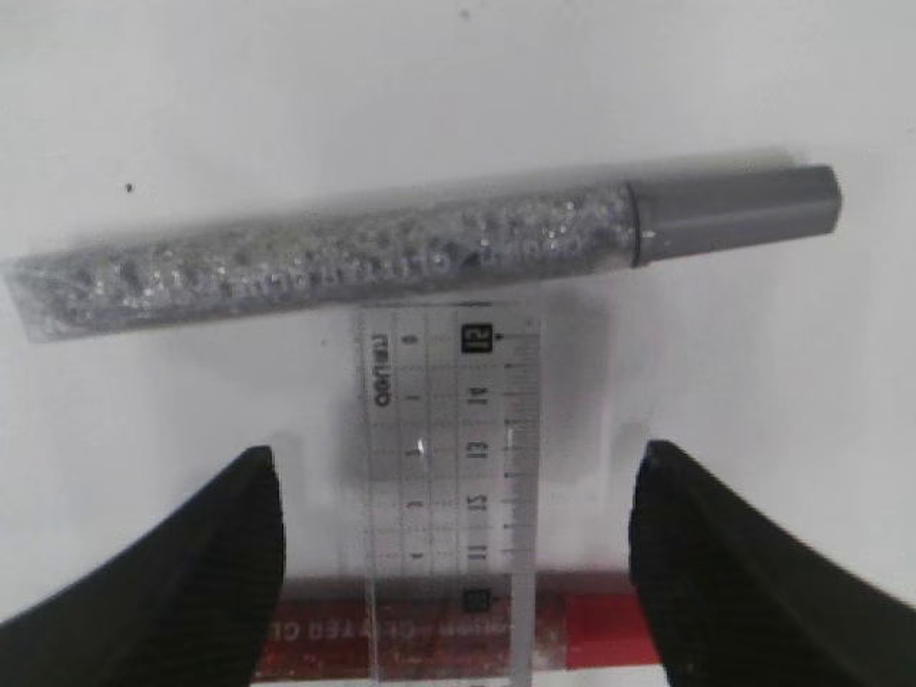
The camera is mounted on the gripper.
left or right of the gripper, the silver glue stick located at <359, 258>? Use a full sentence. In the photo, the silver glue stick located at <359, 258> is found to the left of the gripper.
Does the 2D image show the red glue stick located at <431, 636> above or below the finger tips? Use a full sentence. The red glue stick located at <431, 636> appears below the finger tips in the 2D image.
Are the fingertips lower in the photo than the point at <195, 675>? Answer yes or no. No.
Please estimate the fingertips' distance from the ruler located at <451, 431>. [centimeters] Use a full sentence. The ruler located at <451, 431> is located 0.8 cm from the end effector's fingertips.
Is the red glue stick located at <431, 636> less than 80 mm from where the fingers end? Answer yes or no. yes
